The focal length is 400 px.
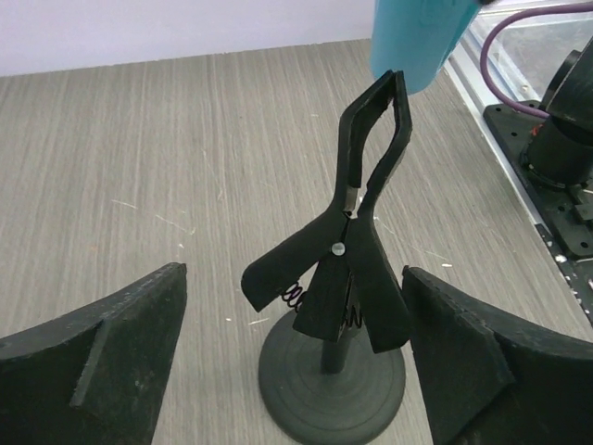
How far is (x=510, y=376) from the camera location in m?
0.073

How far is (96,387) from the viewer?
8.4cm

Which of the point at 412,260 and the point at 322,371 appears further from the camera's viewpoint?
the point at 412,260

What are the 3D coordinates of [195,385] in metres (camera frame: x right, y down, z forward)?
(-0.076, 0.122, 0.299)

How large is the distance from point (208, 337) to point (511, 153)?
35.0 centimetres

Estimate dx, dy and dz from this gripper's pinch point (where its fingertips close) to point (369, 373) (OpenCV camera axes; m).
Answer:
(0.054, 0.091, 0.141)

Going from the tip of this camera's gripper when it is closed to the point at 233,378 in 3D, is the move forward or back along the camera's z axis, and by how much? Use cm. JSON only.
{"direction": "forward", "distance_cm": 15.2}

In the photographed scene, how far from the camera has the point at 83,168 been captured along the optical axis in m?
0.424

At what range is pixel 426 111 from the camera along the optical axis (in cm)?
46.3

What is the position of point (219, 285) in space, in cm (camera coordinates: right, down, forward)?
(-6.7, 5.4, 34.5)

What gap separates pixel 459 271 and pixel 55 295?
1.149 ft

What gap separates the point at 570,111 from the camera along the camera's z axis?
1.022 ft

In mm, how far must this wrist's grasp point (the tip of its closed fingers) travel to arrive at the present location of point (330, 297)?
33

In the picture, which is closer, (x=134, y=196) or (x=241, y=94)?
(x=134, y=196)

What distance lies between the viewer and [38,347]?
73mm

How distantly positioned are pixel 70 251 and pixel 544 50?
2.009ft

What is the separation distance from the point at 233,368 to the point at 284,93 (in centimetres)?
32.6

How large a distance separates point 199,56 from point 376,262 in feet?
1.659

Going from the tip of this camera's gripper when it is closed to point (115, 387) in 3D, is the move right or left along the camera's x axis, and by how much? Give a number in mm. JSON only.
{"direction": "left", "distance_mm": 41}

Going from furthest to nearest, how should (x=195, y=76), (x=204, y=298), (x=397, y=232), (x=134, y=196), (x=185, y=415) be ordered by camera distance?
1. (x=195, y=76)
2. (x=134, y=196)
3. (x=397, y=232)
4. (x=204, y=298)
5. (x=185, y=415)

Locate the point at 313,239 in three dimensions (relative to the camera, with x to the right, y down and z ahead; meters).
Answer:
(0.005, 0.005, 0.115)

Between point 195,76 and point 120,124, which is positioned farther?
point 195,76

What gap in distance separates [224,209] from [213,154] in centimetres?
7.5

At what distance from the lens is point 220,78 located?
0.505 meters

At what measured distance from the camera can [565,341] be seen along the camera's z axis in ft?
0.251

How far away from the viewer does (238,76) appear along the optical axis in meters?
0.507

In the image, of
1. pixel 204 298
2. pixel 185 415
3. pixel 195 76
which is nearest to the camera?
pixel 185 415
